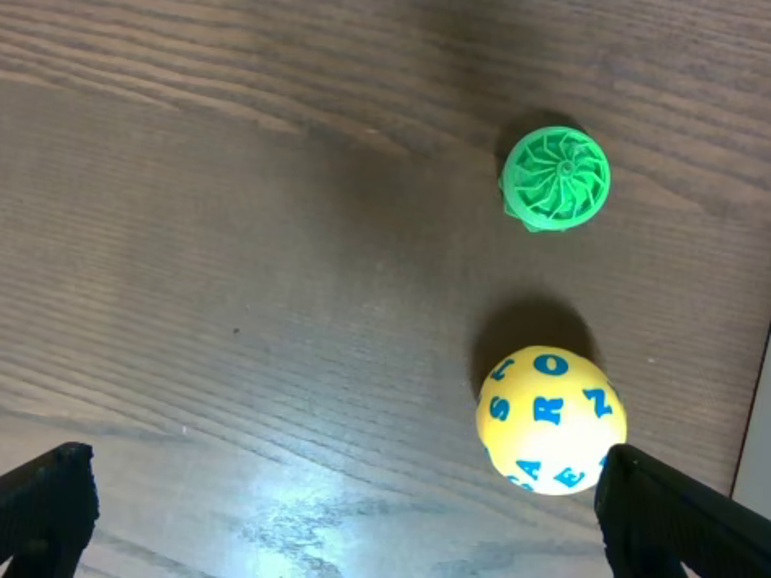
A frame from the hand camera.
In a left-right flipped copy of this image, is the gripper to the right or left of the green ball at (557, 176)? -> right
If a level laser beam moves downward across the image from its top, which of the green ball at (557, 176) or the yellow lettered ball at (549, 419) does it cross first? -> the green ball
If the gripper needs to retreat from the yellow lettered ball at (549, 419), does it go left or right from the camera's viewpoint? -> left
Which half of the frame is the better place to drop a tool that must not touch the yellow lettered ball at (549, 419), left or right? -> left
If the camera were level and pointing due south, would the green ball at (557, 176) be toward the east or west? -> west
